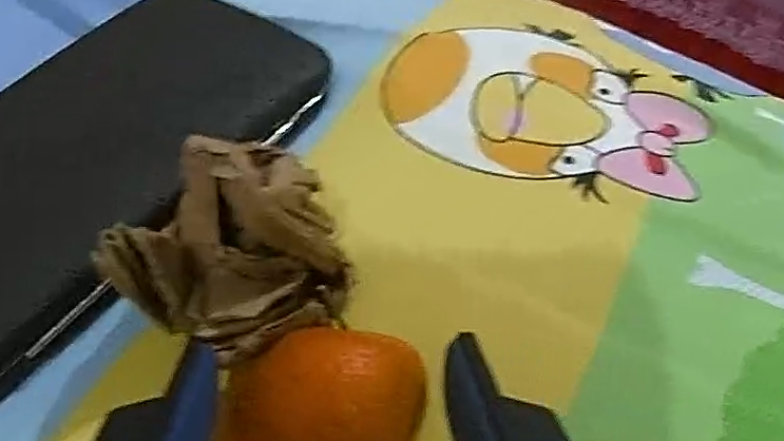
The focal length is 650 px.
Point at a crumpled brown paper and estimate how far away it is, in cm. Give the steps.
Location: (230, 247)
Endpoints: (172, 333), (315, 173)
Apparent span = √((315 - 172)² + (333 - 173)²) = 215 px
Real span ≈ 4.5 cm
Depth = focal length · real span / apparent span = 650 · 4.5 / 215 = 13.6 cm
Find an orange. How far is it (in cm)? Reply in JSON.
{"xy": [325, 416], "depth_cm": 11.3}
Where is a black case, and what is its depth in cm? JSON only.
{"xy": [72, 194], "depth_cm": 15.8}
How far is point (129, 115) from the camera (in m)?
0.178
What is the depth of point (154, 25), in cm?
20.7
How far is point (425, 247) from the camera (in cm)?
16.6
